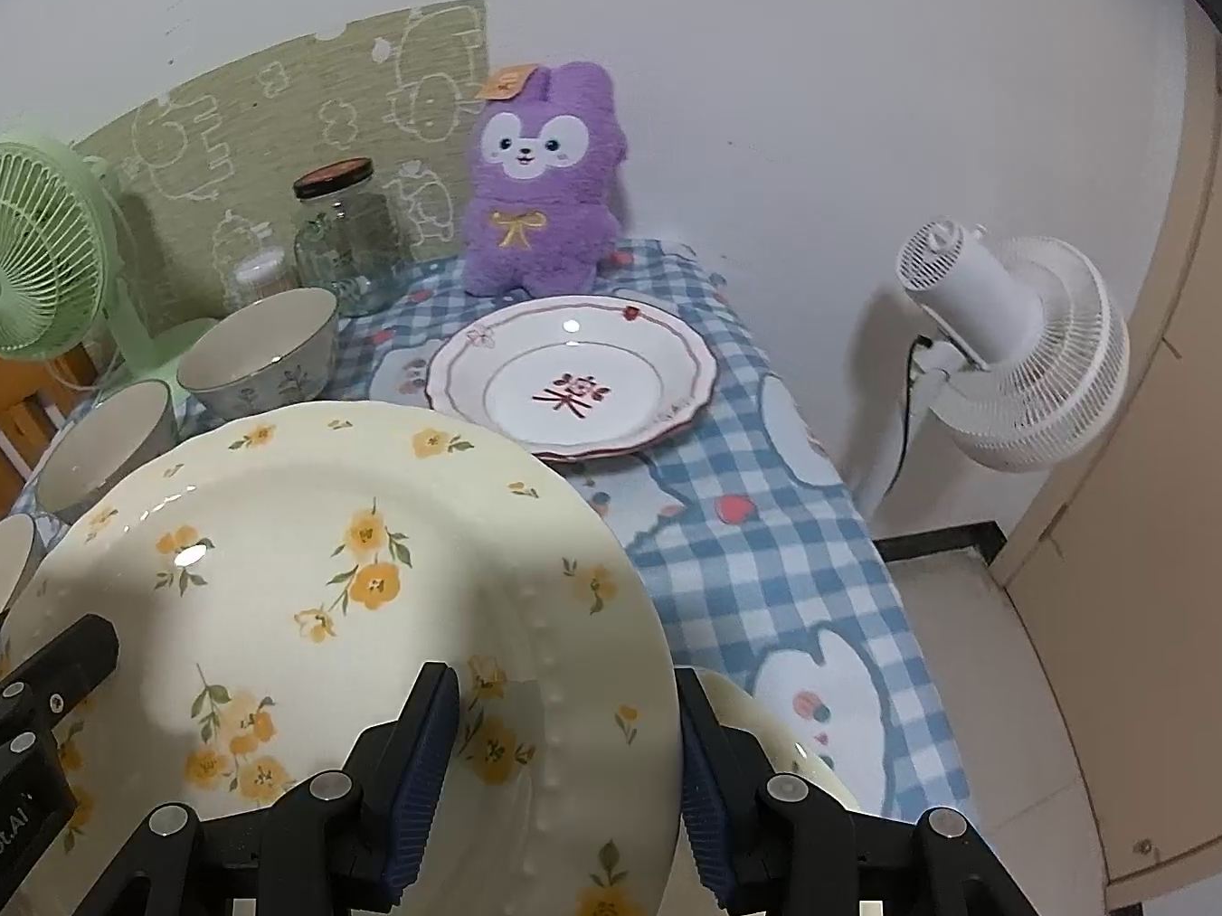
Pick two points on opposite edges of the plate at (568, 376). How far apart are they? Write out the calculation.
Real span ~ 17.7 cm
Edges: (426, 384), (717, 372)
Apparent span = sqrt((717 - 426)**2 + (384 - 372)**2) = 291 px
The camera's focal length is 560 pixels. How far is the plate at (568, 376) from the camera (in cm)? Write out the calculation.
Depth = focal length * real span / apparent span = 560 * 17.7 / 291 = 34.1 cm
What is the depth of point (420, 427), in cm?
14.9
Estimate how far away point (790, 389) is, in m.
0.705
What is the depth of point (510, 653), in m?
0.115
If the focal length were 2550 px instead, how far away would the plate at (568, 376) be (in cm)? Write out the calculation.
Depth = focal length * real span / apparent span = 2550 * 17.7 / 291 = 155.1 cm
